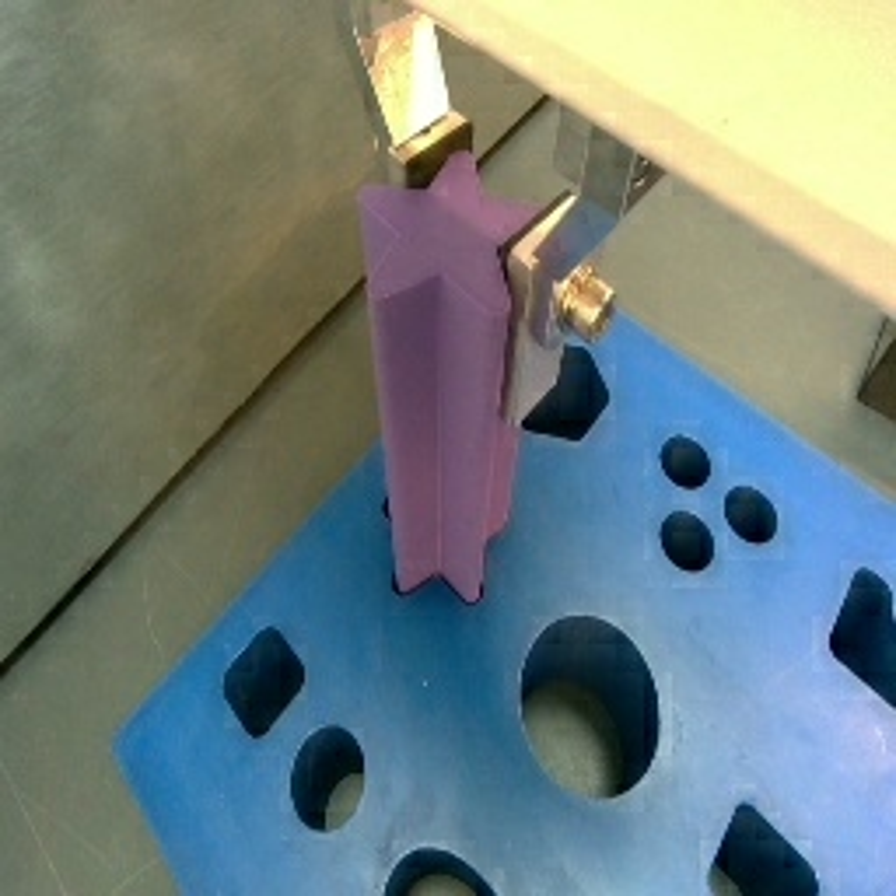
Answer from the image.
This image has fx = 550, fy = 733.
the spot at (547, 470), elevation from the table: 0.049 meters
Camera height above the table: 0.227 meters
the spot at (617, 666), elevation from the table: 0.035 meters
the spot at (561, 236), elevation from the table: 0.156 meters
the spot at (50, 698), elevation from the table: 0.000 meters
